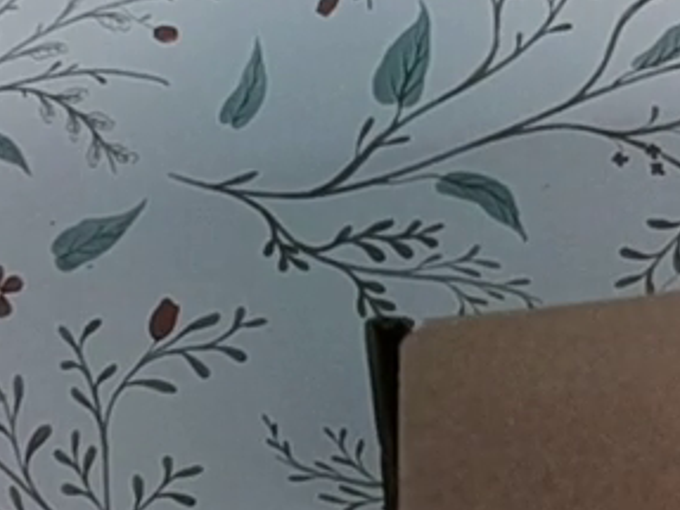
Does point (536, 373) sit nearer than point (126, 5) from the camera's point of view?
Yes

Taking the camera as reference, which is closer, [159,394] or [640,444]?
[640,444]

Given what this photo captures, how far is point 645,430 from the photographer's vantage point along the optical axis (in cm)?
7.1

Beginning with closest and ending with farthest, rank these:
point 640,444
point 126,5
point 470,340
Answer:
point 640,444, point 470,340, point 126,5

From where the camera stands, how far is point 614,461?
6.9 centimetres

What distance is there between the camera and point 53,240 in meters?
0.227

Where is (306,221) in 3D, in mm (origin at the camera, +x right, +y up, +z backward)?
(-9, 9, -216)

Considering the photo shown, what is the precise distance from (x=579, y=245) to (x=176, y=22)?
5.27 inches

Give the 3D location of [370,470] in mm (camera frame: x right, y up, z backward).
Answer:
(7, -55, -202)

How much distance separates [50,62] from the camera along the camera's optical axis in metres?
0.238

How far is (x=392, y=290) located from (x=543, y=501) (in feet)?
0.469

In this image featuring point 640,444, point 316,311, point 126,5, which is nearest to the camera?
point 640,444

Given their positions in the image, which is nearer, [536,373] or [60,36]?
[536,373]

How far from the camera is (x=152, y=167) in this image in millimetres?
226

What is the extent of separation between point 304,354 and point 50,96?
11.2 cm

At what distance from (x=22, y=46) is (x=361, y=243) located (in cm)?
12.9

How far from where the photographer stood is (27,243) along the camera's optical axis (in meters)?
0.228

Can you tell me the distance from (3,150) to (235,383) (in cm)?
10.4

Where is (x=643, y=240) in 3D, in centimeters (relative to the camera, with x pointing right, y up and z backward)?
(7.9, 0.4, -20.1)

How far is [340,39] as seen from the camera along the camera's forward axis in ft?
0.734

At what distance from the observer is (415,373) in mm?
92

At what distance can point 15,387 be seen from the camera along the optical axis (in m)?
0.221
